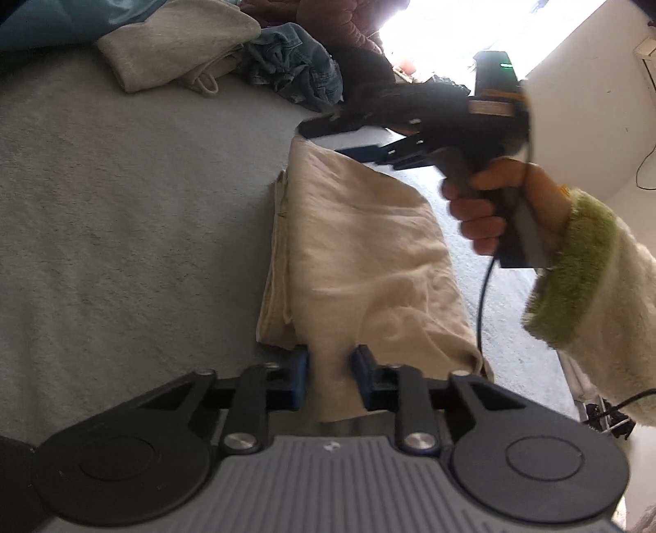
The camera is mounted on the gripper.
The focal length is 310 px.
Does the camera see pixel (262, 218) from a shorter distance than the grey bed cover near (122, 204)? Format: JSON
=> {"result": false}
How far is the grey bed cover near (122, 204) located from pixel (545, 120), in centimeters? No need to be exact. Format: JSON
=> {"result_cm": 216}
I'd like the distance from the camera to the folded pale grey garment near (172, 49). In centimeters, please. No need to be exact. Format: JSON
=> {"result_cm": 25}
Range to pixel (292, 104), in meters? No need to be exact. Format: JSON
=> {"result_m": 0.47}
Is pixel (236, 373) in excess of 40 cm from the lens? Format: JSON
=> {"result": false}
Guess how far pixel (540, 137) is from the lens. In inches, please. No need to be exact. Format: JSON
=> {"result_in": 58}
